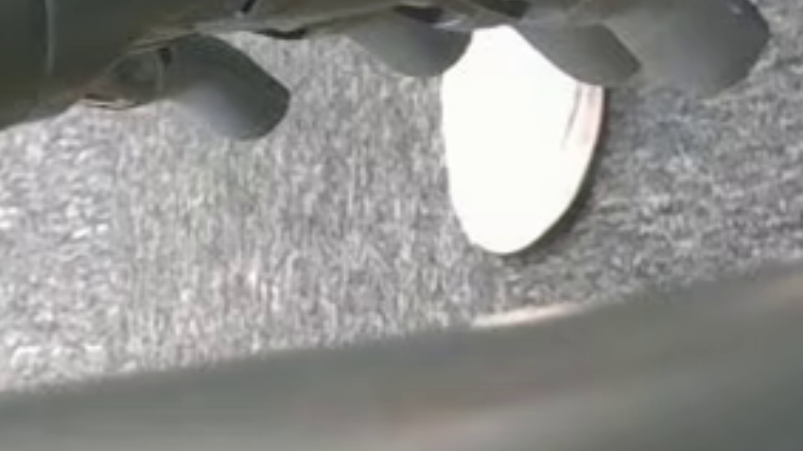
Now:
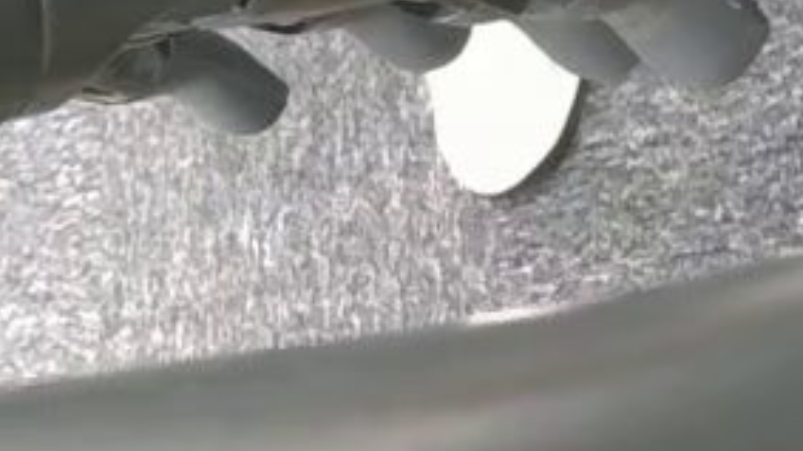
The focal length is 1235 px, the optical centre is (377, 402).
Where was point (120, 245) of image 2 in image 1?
[127, 280]
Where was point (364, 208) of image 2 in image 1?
[374, 258]
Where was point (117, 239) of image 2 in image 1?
[125, 274]
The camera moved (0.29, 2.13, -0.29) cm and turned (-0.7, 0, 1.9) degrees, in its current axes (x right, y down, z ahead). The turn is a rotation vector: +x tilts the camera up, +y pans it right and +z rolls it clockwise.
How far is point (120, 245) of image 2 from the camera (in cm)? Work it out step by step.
In image 1: (127, 280)
Lens distortion: small
Without the rotation = (127, 280) rotated by (0.7, 0, -1.9) degrees = (123, 273)
Shift in y = 273 − 245 = 28 px
Pixels from centre = 273 − 402 = -129 px
Depth = (focal length × move down − pixels from centre × move ahead) ÷ shift = (1235 × 2.13 − (-129) × (-0.29)) ÷ 28 = (2630.55 − 37.41) ÷ 28 = 2593.14 ÷ 28 = 92.6 cm
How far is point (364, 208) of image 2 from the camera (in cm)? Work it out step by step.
In image 1: (374, 258)
Lens distortion: small
Without the rotation = (374, 258) rotated by (0.7, 0, -1.9) degrees = (369, 243)
Shift in y = 243 − 208 = 35 px
Pixels from centre = 243 − 402 = -159 px
Depth = (focal length × move down − pixels from centre × move ahead) ÷ shift = (1235 × 2.13 − (-159) × (-0.29)) ÷ 35 = (2630.55 − 46.11) ÷ 35 = 2584.44 ÷ 35 = 73.8 cm
